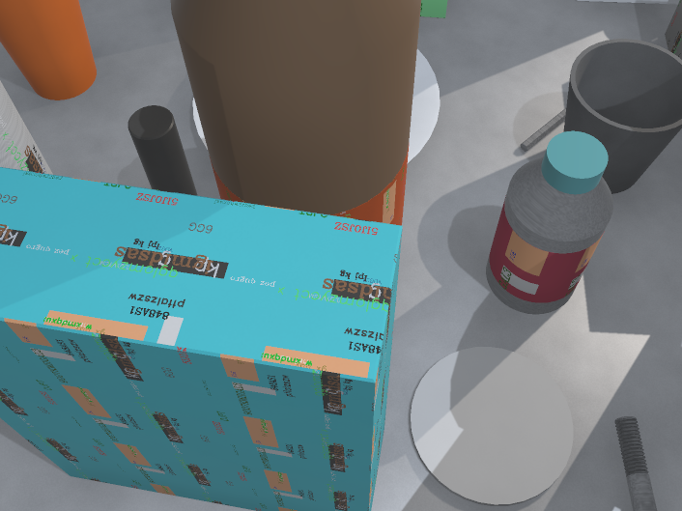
distance the coaster at <491, 426> to the box at <185, 340>: 24.0 cm
far object the cup at <630, 99> vs the bolt at <639, 481>: The cup
the coaster at <491, 426> camera range: 41.3 cm
estimated depth of the box at <185, 340>: 22.3 cm
